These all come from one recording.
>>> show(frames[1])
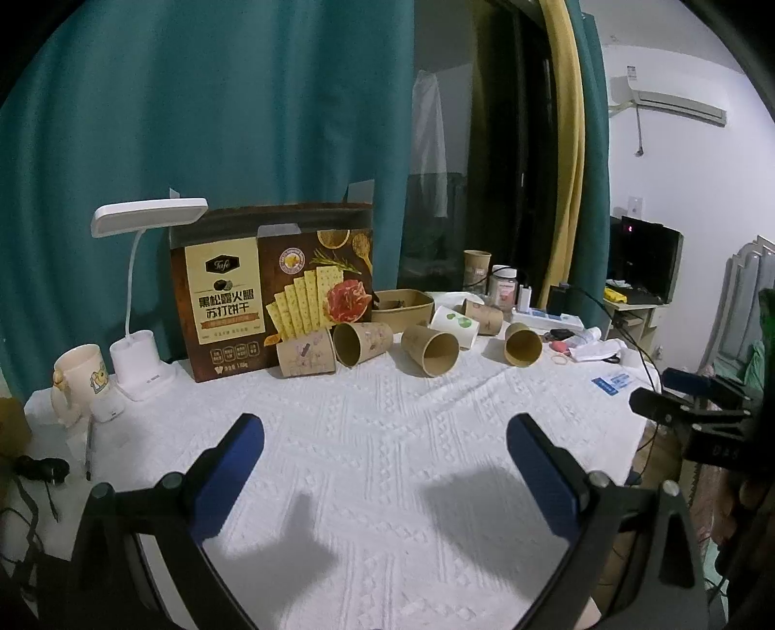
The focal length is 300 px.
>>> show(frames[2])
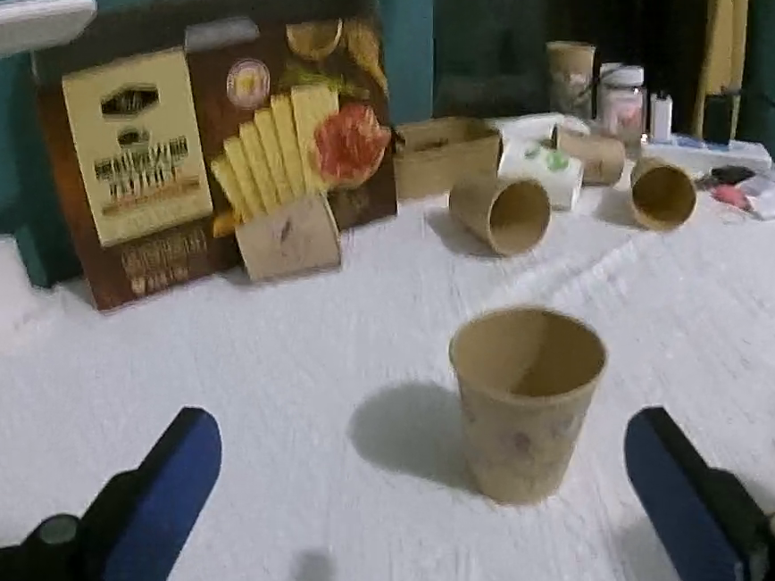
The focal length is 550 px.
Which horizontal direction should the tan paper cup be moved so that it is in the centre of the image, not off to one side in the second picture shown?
Left.

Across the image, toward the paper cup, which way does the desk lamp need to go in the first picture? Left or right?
Right.

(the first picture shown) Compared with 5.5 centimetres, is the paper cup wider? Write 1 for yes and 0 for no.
1

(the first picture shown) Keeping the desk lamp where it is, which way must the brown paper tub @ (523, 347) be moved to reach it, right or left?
Left.

